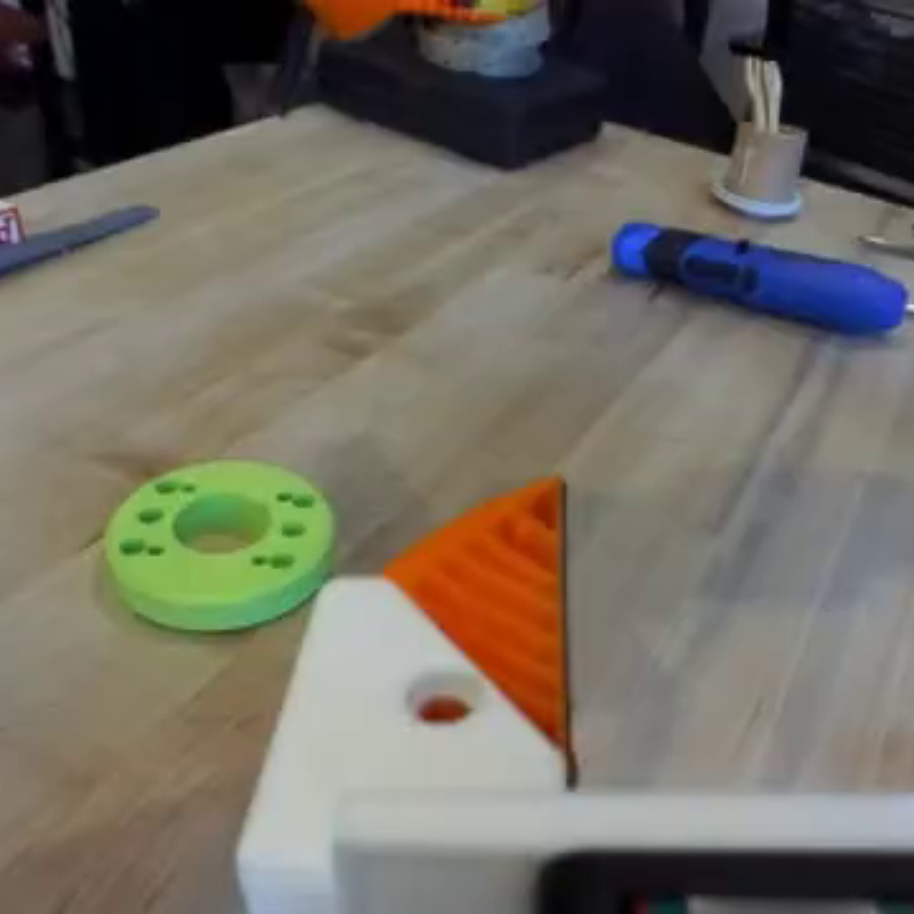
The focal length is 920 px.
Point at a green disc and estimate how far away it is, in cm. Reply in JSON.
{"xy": [219, 536], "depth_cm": 39.9}
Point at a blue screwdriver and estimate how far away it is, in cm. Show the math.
Pixel: (839, 295)
Endpoints: (767, 313), (780, 251)
Span in the image = sqrt((780 - 767)**2 + (313 - 251)**2) = 63 px
Real span ~ 4.3 cm
Distance = focal length * real span / span in the image = 920 * 4.3 / 63 = 62.8 cm
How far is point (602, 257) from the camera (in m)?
0.697
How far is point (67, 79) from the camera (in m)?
2.572
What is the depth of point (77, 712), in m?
0.324
